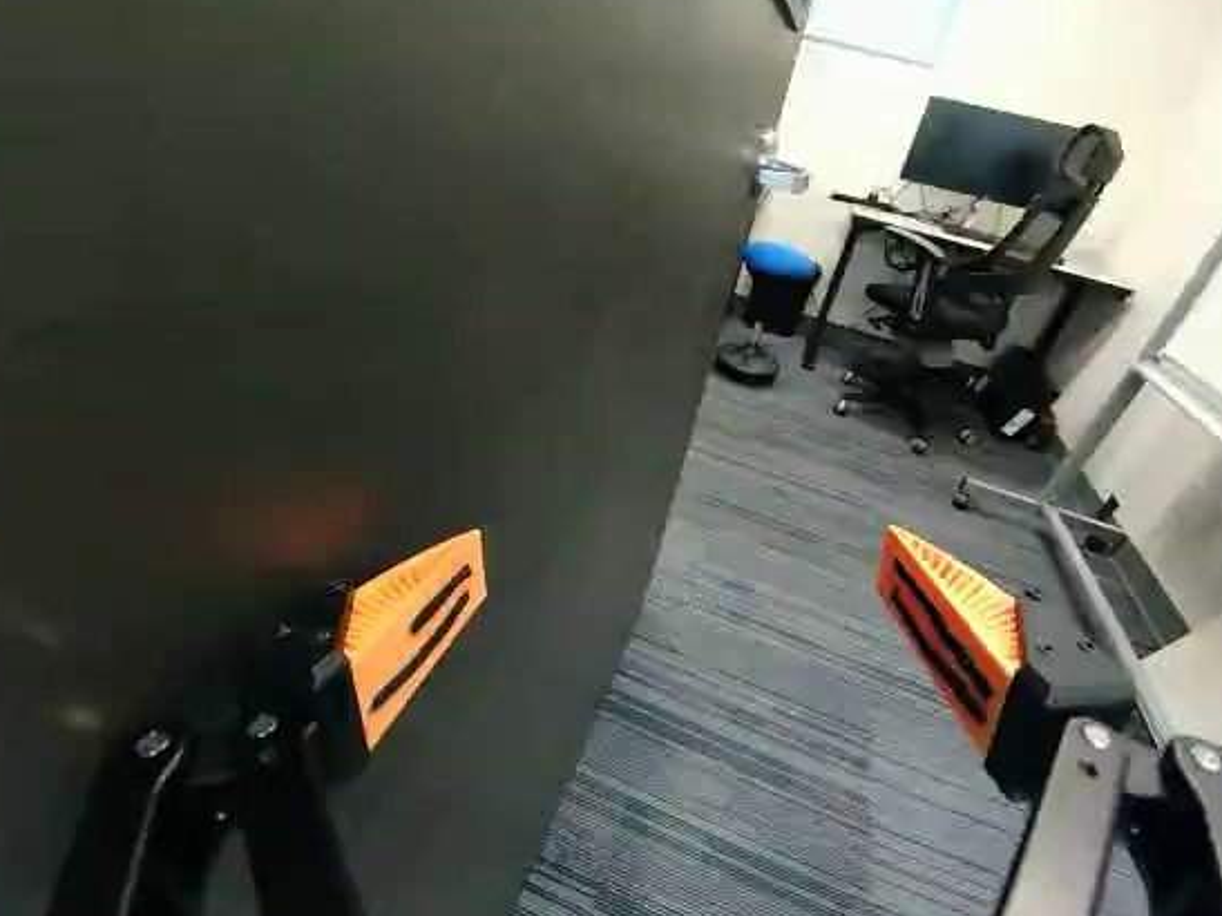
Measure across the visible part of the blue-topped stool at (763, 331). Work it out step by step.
Physical span ~ 61.0 cm
Endpoints: (750, 382), (786, 244)
Apparent span = sqrt((786 - 750)**2 + (382 - 244)**2) = 143 px
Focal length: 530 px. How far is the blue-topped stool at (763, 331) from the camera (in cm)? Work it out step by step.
Depth = focal length * physical span / apparent span = 530 * 61.0 / 143 = 226.1 cm
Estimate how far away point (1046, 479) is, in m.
2.258
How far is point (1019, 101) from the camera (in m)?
2.417
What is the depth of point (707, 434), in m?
2.020
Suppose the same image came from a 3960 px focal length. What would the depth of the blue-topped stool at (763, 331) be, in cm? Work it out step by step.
Depth = focal length * physical span / apparent span = 3960 * 61.0 / 143 = 1689.2 cm
